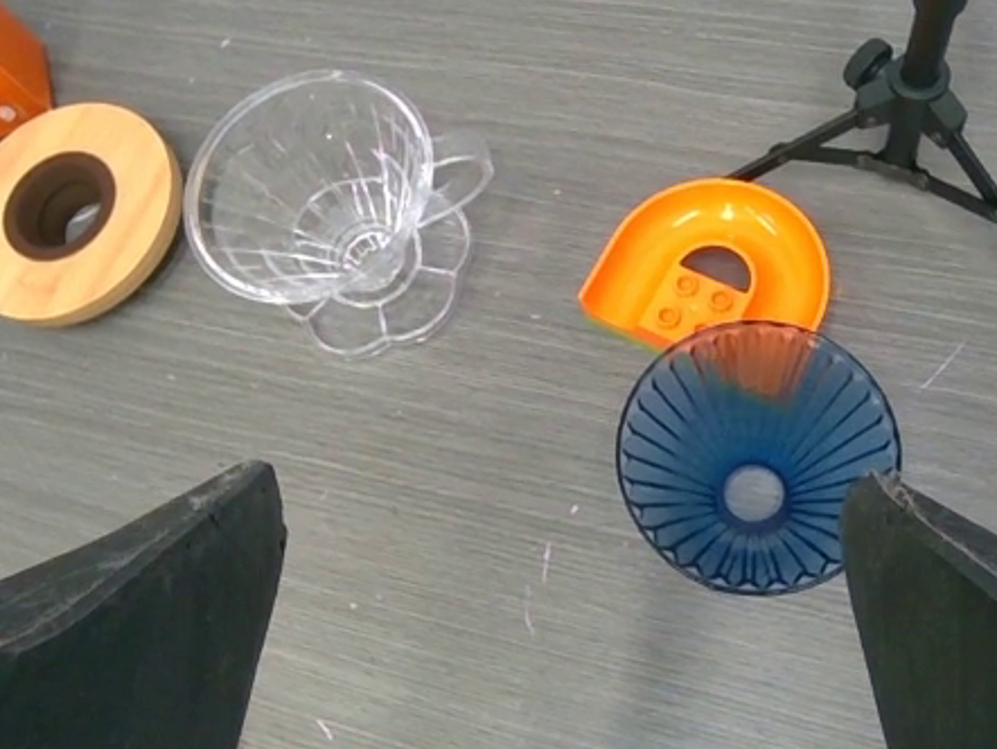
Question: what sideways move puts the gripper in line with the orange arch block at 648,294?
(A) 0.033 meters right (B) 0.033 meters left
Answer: (A)

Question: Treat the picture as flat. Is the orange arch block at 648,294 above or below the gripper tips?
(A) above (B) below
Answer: (A)

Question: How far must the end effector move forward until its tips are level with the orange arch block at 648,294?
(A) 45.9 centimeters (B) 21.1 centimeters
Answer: (B)

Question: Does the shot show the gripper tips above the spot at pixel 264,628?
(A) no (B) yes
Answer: (B)

